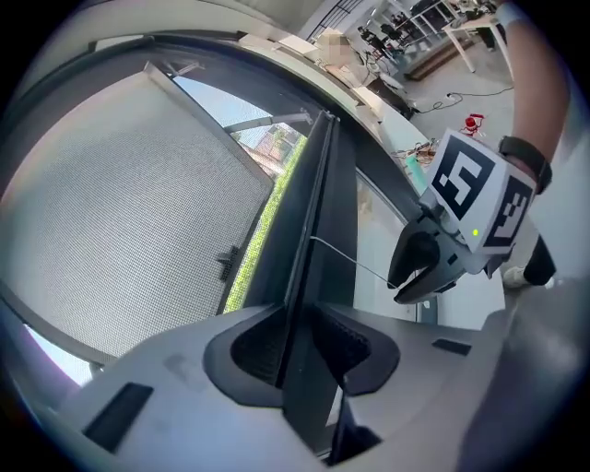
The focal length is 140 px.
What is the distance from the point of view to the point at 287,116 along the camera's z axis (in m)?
0.360

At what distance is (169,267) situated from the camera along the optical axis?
0.938 ft

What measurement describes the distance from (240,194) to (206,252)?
24.1 centimetres

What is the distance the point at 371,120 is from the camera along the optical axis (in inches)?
54.24

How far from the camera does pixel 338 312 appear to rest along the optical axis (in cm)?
7.6

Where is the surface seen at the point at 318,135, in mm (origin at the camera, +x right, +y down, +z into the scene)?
(35, -173, 209)

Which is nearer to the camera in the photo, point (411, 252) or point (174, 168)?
point (411, 252)

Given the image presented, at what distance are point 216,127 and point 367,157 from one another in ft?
1.854

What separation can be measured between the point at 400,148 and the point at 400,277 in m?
1.400

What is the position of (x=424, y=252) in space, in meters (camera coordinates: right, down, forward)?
(0.154, 0.021, 0.135)

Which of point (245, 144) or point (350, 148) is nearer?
point (350, 148)

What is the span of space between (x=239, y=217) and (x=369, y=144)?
522 mm

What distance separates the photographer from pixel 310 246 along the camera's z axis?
128 millimetres

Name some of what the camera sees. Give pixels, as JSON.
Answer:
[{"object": "thin white pull cord", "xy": [354, 261]}]

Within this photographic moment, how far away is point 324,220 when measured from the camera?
14.4 centimetres

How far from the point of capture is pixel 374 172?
0.466 meters

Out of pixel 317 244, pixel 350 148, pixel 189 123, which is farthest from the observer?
pixel 189 123

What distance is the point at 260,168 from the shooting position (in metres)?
0.547
